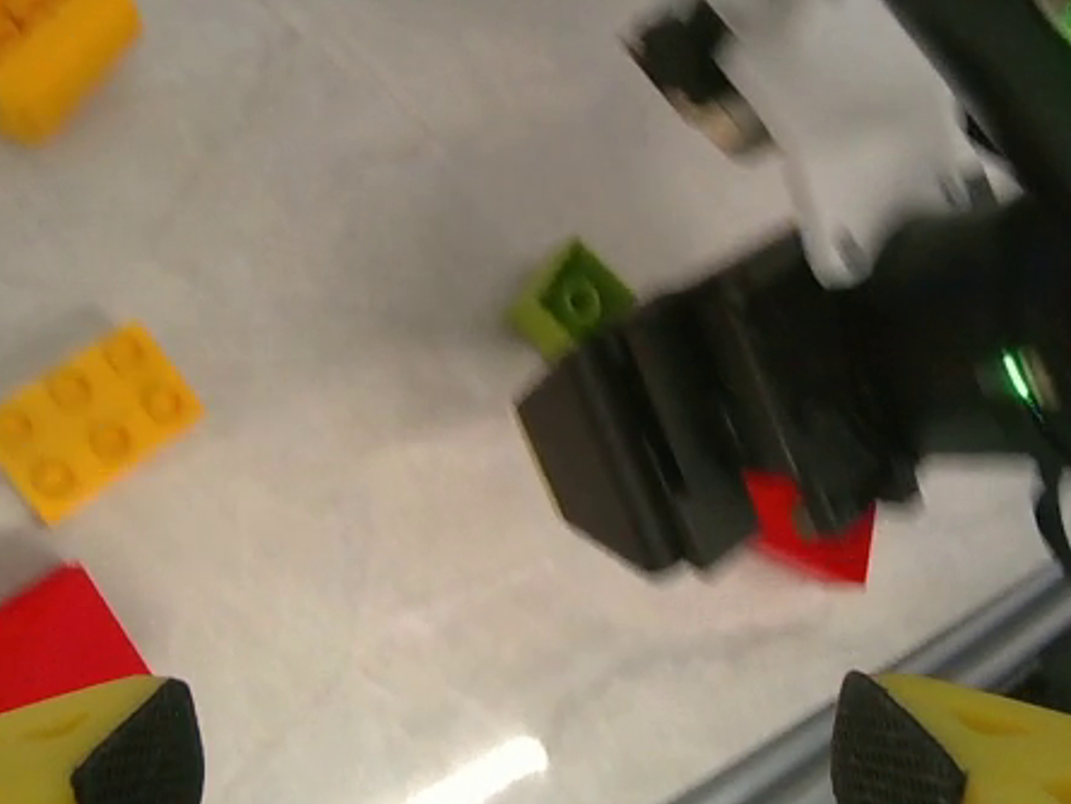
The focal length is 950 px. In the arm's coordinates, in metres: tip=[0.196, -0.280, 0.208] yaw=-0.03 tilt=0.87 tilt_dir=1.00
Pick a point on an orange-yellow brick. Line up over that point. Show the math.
Orange-yellow brick: at (20, 37)
Spot straight below the gripper: (141, 664)
Error right in the picture ≈ -0.049 m
Error up in the picture ≈ 0.152 m
Picture right, in the arm's axes = (cos(yaw), sin(yaw)) = (cos(-0.03), sin(-0.03)) = (1.000, -0.030)
Picture up, in the arm's axes = (-sin(yaw), cos(yaw)) = (0.030, 1.000)
Move = error right · picture right + error up · picture up = -0.049 · (1.000, -0.030) + 0.152 · (0.030, 1.000) = (-0.044, 0.153) m
New position = tip + move = (0.196, -0.280) + (-0.044, 0.153) = (0.152, -0.127) m
Distance to move = √((-0.044)² + 0.153²) = 0.159 m
Lined up before moving (within 0.02 m)? 0.159 ≥ 0.02, so no
